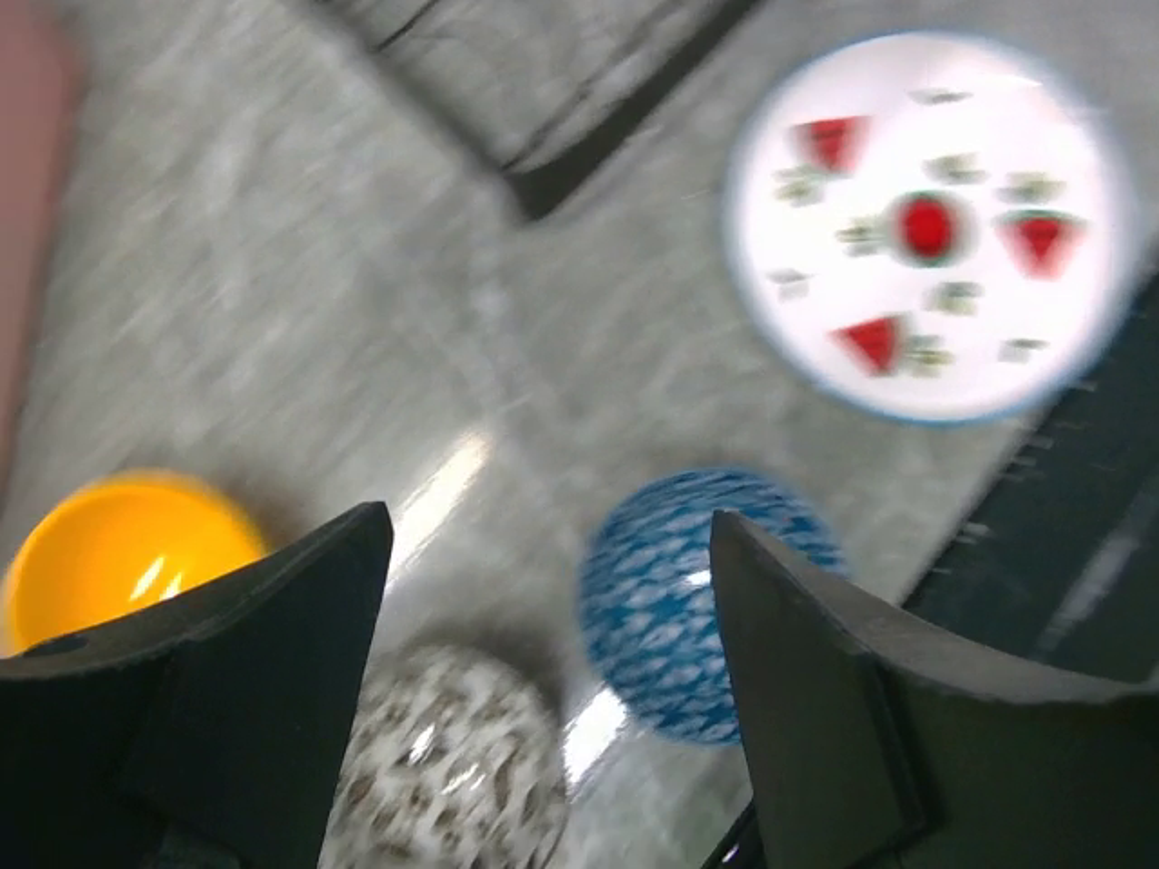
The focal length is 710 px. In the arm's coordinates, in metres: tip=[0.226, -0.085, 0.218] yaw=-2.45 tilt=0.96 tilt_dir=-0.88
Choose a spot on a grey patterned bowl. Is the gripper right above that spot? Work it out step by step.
Grey patterned bowl: at (453, 768)
Spot straight below the gripper: (564, 507)
Gap right in the picture ≈ -0.052 m
Gap up in the picture ≈ -0.126 m
Picture right, in the arm's axes = (cos(yaw), sin(yaw)) = (cos(-2.45), sin(-2.45)) = (-0.770, -0.638)
Picture up, in the arm's axes = (-sin(yaw), cos(yaw)) = (0.638, -0.770)
Move = gap right × picture right + gap up × picture up = -0.052 × (-0.770, -0.638) + (-0.126) × (0.638, -0.770) = (-0.040, 0.130) m
New position = tip + move = (0.226, -0.085) + (-0.040, 0.130) = (0.186, 0.045) m
Distance to move = √((-0.040)² + 0.130²) = 0.136 m
Lined up (within 0.02 m)? 0.136 ≥ 0.02, so no
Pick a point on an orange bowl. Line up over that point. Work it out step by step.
Orange bowl: at (138, 538)
Spot straight below the gripper: (564, 507)
Gap right in the picture ≈ -0.197 m
Gap up in the picture ≈ -0.016 m
Picture right, in the arm's axes = (cos(yaw), sin(yaw)) = (cos(-2.45), sin(-2.45)) = (-0.770, -0.638)
Picture up, in the arm's axes = (-sin(yaw), cos(yaw)) = (0.638, -0.770)
Move = gap right × picture right + gap up × picture up = -0.197 × (-0.770, -0.638) + (-0.016) × (0.638, -0.770) = (0.141, 0.138) m
New position = tip + move = (0.226, -0.085) + (0.141, 0.138) = (0.367, 0.053) m
Distance to move = √(0.141² + 0.138²) = 0.197 m
Lined up to begin with (within 0.02 m)? 0.197 ≥ 0.02, so no
